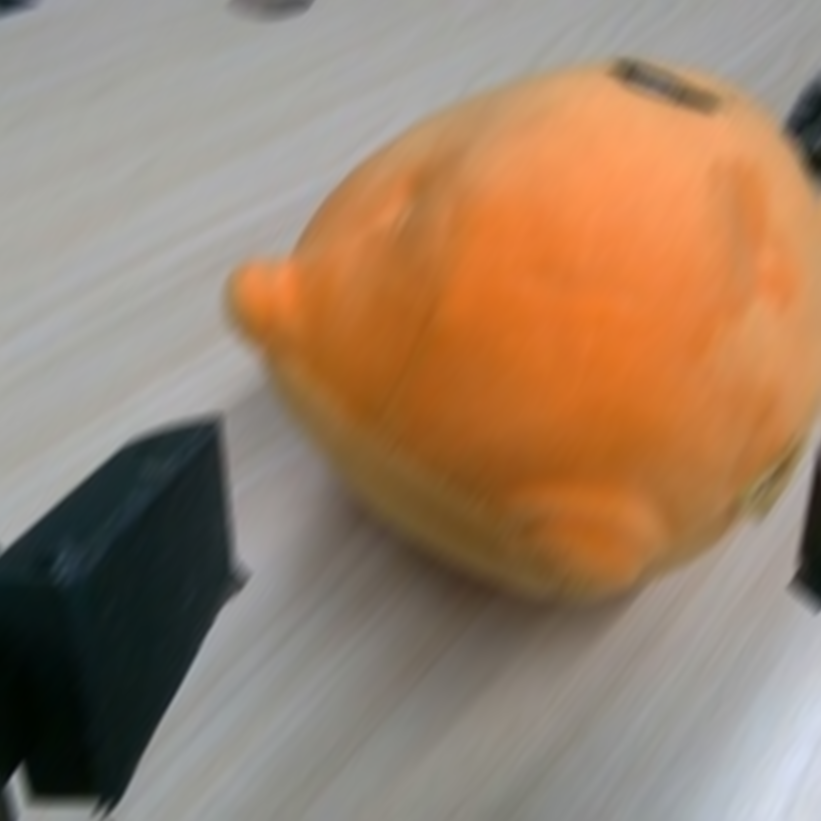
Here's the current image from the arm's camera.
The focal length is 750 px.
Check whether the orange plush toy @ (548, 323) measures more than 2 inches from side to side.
yes
